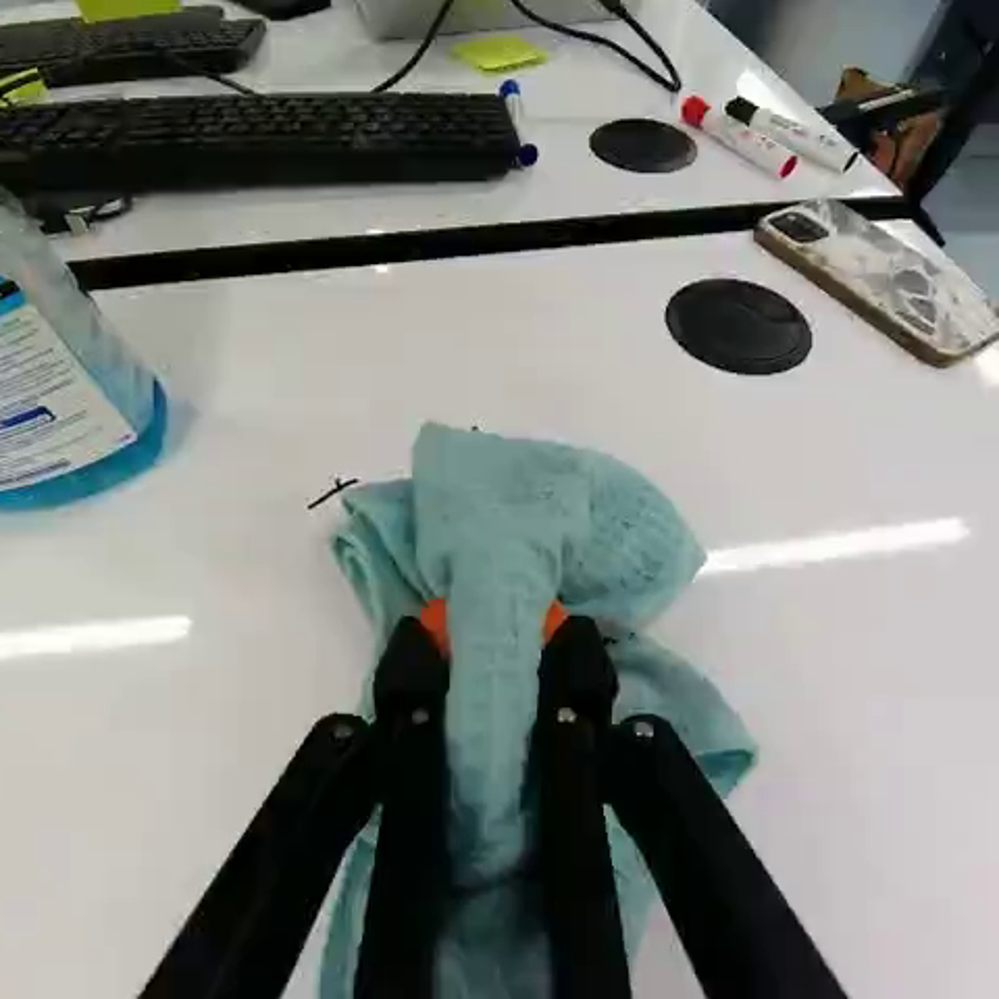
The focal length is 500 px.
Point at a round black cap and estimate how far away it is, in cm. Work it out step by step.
Location: (737, 325)
Edge pixels: (666, 308), (811, 344)
Apparent span = √((811 - 666)² + (344 - 308)²) = 149 px
Real span ≈ 9.1 cm
Distance from the camera = focal length · real span / apparent span = 500 · 9.1 / 149 = 30.5 cm
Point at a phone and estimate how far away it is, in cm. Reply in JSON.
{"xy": [885, 275], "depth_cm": 32.4}
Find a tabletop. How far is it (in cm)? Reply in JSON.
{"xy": [240, 789], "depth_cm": 18.1}
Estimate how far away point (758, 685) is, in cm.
20.5
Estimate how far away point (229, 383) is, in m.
0.28
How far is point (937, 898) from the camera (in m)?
0.17
